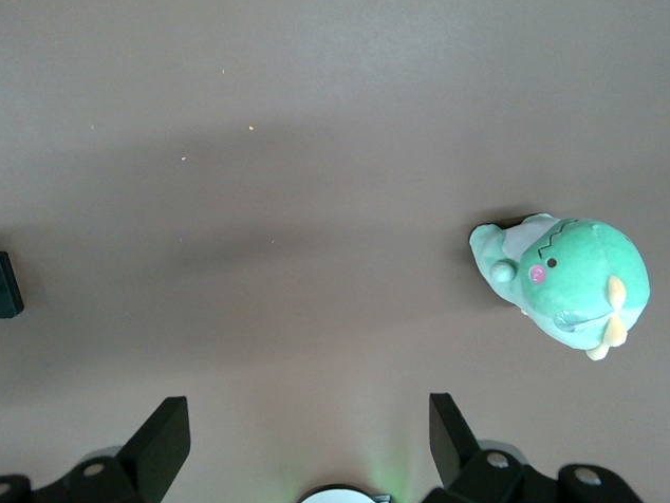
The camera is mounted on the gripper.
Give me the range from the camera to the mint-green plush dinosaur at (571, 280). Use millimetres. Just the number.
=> 349
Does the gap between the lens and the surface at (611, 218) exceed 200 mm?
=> yes
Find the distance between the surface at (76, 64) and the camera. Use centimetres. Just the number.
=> 42
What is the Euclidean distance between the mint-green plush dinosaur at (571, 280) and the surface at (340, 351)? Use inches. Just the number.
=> 12
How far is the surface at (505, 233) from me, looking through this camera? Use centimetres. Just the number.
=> 46
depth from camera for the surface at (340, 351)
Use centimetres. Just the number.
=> 56
